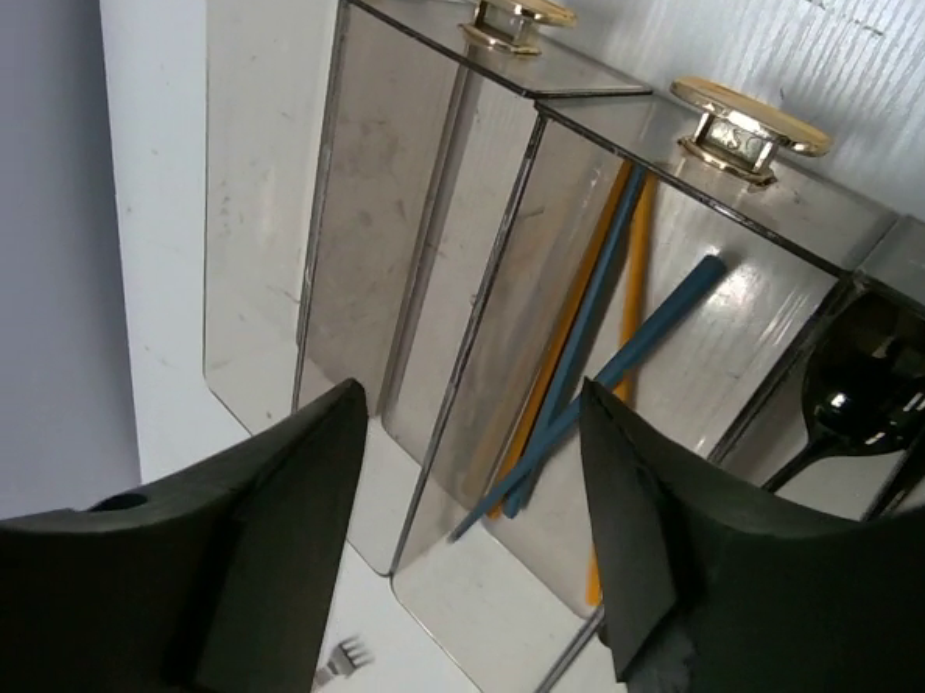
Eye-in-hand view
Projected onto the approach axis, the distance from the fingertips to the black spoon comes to 1.8 cm.
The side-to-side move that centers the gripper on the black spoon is 11.1 cm right.
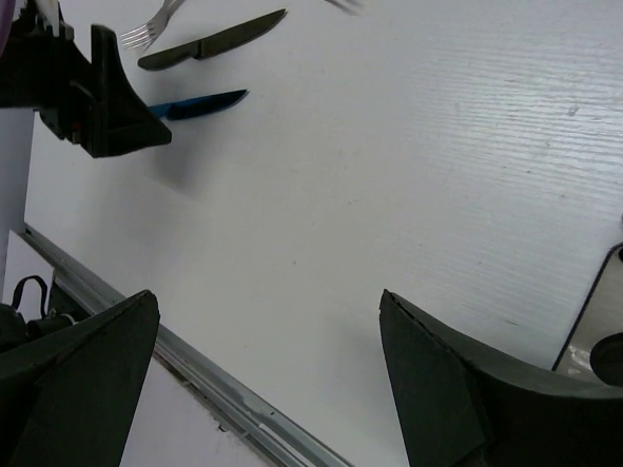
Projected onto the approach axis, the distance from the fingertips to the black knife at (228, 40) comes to 32.6 cm.
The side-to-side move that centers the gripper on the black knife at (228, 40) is 5.2 cm left.
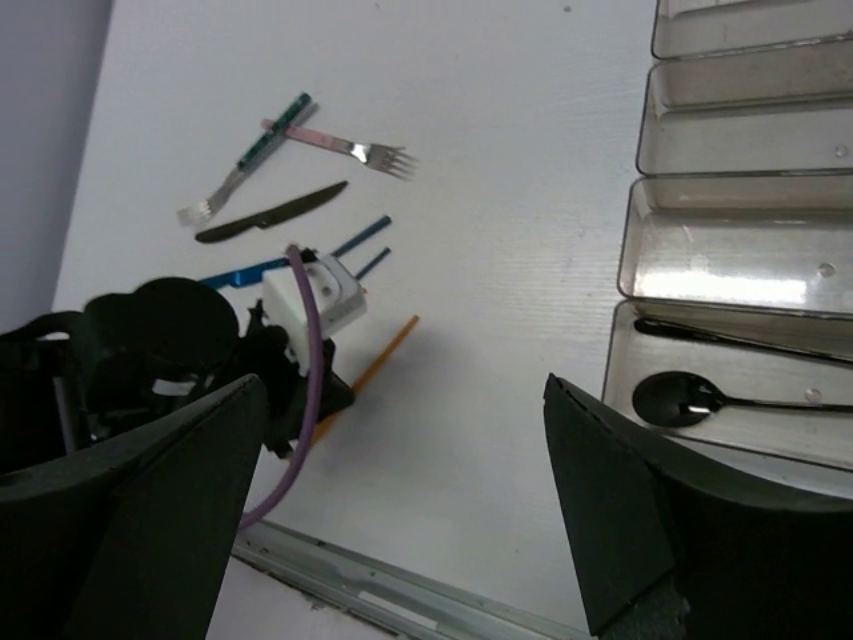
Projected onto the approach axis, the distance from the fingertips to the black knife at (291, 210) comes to 35.9 cm.
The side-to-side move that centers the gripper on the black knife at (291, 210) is 13.8 cm left.
